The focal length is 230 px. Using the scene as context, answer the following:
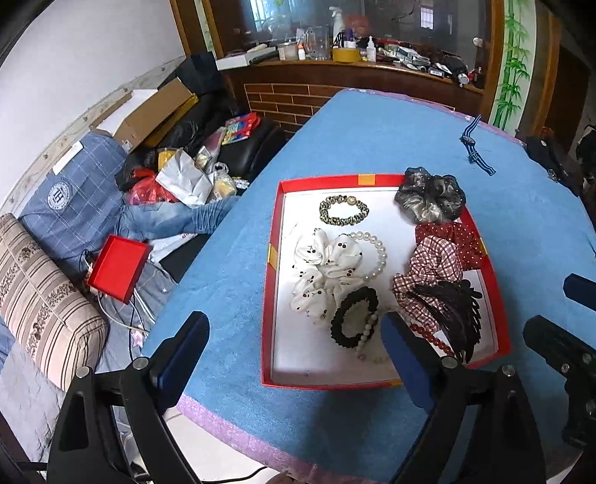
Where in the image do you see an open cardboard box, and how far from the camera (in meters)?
(154, 110), 0.681 meters

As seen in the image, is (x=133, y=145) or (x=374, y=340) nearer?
(x=374, y=340)

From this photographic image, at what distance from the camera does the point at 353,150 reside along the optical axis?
40.5 centimetres

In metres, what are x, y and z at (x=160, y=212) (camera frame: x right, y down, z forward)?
(-0.498, -0.111, 0.734)

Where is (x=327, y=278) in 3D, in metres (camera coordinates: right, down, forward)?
(0.029, 0.036, 0.226)

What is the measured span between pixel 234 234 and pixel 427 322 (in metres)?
0.26

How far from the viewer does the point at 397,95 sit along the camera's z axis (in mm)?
582

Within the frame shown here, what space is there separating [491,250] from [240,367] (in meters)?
0.36

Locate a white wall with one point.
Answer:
(90, 61)

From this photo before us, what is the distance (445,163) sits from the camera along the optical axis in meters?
0.37

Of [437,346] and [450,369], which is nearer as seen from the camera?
[450,369]

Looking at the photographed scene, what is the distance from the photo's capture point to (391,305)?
0.22 m

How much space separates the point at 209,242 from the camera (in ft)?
1.02

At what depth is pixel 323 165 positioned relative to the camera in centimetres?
38.4

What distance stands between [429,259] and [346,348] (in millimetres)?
121

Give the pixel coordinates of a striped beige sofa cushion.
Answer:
(36, 299)

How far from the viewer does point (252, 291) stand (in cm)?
25.7

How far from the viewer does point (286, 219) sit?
0.31 meters

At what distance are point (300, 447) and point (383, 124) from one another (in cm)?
59.1

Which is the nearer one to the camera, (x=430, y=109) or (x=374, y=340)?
(x=374, y=340)
